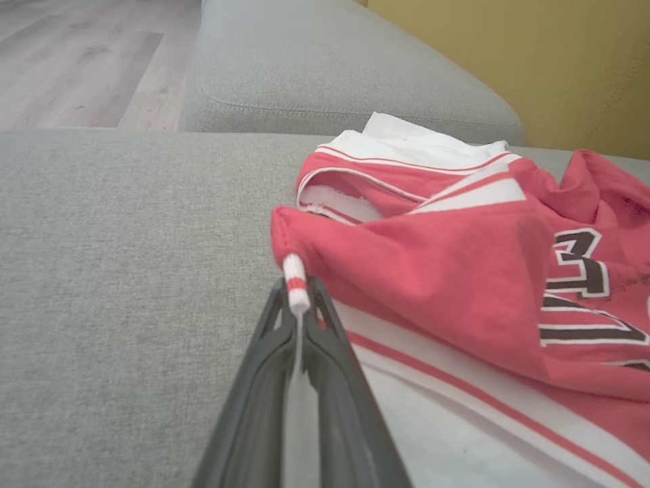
Tell me how far into the scene the point at <600, 441> sits, measured from the camera.
Answer:
11.4 cm.
Looking at this photo, is the point at <27, 224> or the point at <235, 55> farther from where the picture was taken?
Answer:
The point at <235, 55>.
From the camera, how far is the point at <621, 106>?
Answer:
51.7 cm.
Estimate how far from the lens the point at <37, 113> is.
Answer:
97.5 cm.
